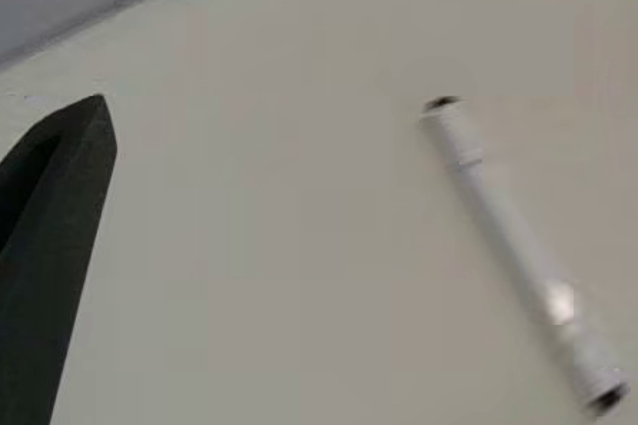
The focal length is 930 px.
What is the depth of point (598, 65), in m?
0.454
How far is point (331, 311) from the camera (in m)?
0.402
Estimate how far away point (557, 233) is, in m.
0.417
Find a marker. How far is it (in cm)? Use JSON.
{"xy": [552, 298], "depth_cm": 39.7}
